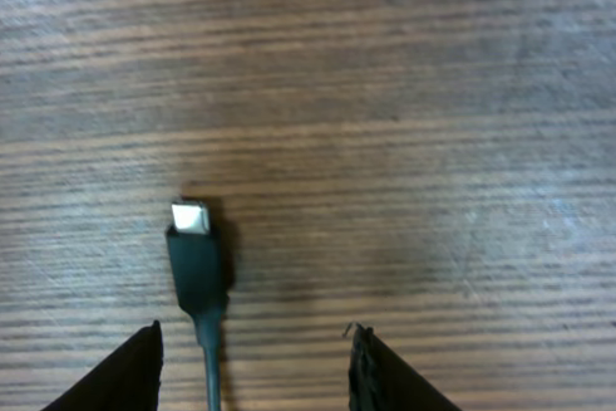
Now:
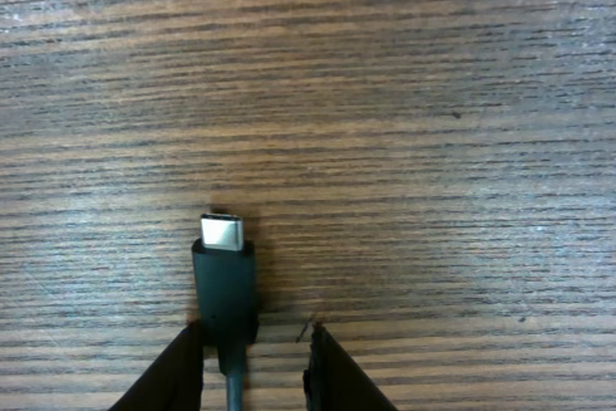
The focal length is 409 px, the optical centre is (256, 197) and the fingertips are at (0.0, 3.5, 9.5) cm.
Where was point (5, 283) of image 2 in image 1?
[10, 269]
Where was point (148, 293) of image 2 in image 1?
[136, 276]
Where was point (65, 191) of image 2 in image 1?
[61, 188]
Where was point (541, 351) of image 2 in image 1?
[485, 322]
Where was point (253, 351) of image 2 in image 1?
[228, 326]
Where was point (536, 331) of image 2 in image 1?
[479, 304]
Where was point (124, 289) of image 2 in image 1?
[115, 273]
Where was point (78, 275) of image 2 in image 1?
[74, 262]
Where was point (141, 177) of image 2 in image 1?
[126, 175]
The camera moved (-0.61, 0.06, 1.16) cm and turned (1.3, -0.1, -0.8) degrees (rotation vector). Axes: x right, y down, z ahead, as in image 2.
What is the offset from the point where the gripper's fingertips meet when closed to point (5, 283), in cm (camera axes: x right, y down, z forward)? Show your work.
In image 1: (10, 269)
Lens distortion: small
Without the rotation = (10, 269) rotated by (-1.3, 0.1, 0.8) degrees = (9, 275)
Disparity in y = 275 - 283 = -8 px, too small to triangulate
Depth: about 8.8 cm
Right of the camera = (x - centre x) * depth / focal length = (5 - 256) * 8.8 / 409 = -5.4 cm
Down from the camera = (y - centre y) * depth / focal length = (283 - 197) * 8.8 / 409 = 1.9 cm
From the fingertips = (right, down, depth) - fingertips = (-5.4, 1.9, 8.8) - (0.0, 3.5, 9.5) = (-5.4, -1.6, -0.7) cm
Would the fingertips close on that exact spot? no
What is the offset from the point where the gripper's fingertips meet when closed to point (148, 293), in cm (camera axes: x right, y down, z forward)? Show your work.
In image 1: (136, 276)
Lens distortion: small
Without the rotation = (136, 276) rotated by (-1.3, 0.1, 0.8) degrees = (135, 284)
Disparity in x = 135 - 148 = -13 px
Pixels from centre = 135 - 256 = -121 px
Depth = (focal length * move right - pixels from centre * move ahead) / disparity = (409 * (-0.61) - (-121) * 1.16) / (-13) = (-249.49 - (-140.36)) / (-13) = -109.13 / (-13) = 8.4 cm
Right of the camera = (x - centre x) * depth / focal length = (148 - 256) * 8.4 / 409 = -2.2 cm
Down from the camera = (y - centre y) * depth / focal length = (293 - 197) * 8.4 / 409 = 2.0 cm
From the fingertips = (right, down, depth) - fingertips = (-2.2, 2.0, 8.4) - (0.0, 3.5, 9.5) = (-2.2, -1.5, -1.1) cm
Would the fingertips close on that exact spot? no
